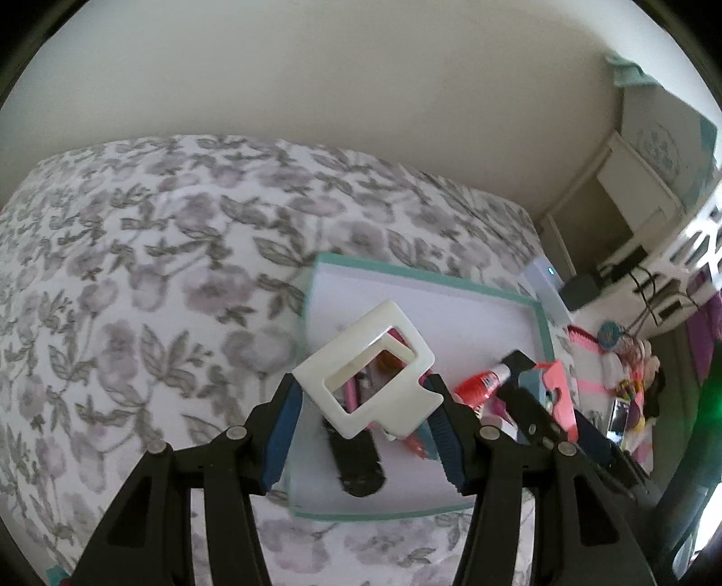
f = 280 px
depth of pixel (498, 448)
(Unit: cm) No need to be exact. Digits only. 7
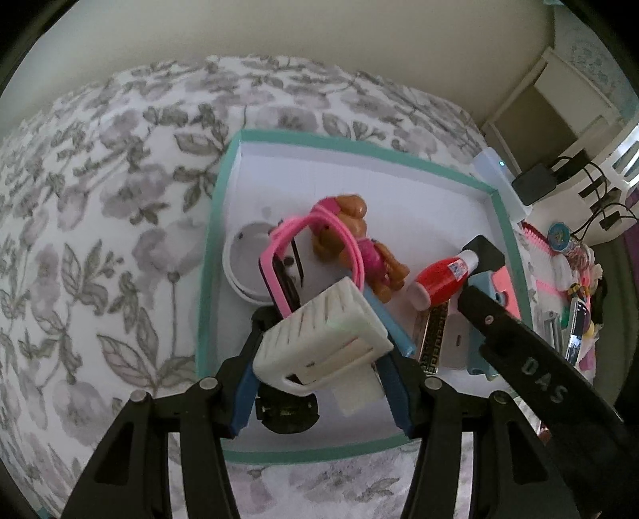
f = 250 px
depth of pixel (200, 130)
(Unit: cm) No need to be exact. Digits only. 19
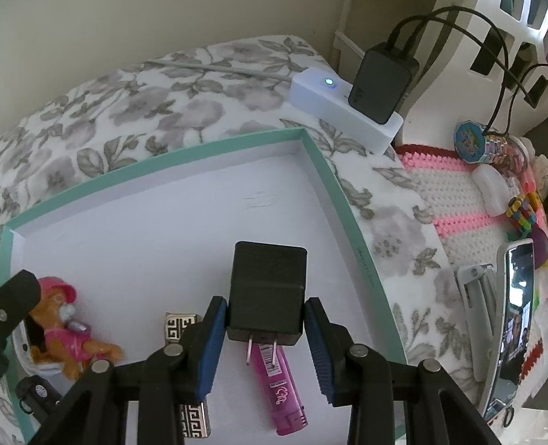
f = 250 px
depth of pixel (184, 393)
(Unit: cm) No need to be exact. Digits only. 6
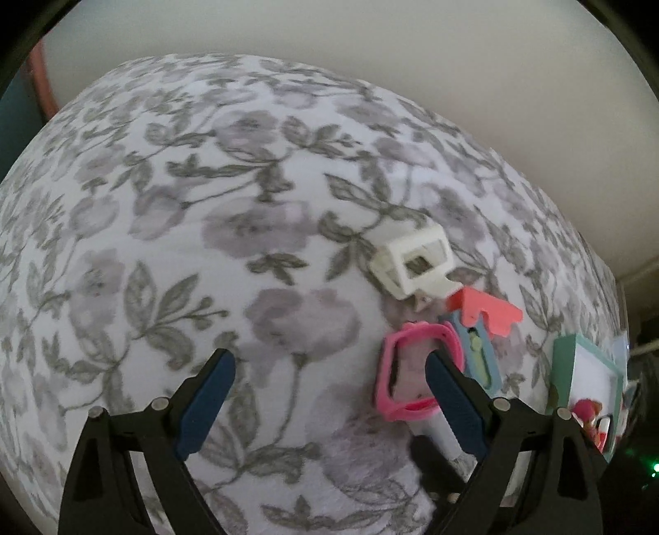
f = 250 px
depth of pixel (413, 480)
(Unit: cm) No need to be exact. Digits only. 12
